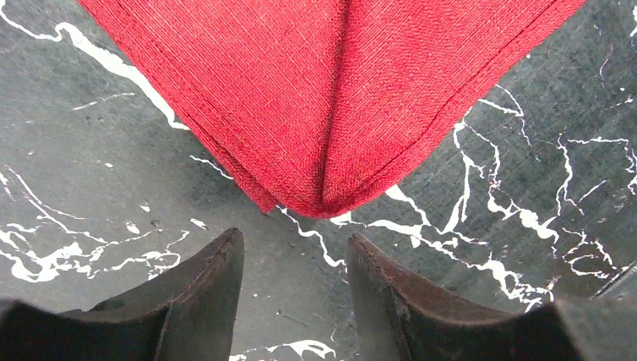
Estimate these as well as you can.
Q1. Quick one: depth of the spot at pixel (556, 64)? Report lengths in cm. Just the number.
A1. 17.2

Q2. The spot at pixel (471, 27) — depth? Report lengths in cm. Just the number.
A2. 14.4

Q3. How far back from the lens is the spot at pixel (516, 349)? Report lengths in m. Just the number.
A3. 0.039

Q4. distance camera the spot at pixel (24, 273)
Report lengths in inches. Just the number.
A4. 6.0

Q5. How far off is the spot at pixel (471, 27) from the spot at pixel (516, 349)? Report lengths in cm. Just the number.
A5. 13.5

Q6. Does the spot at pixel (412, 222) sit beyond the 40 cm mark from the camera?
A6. No.

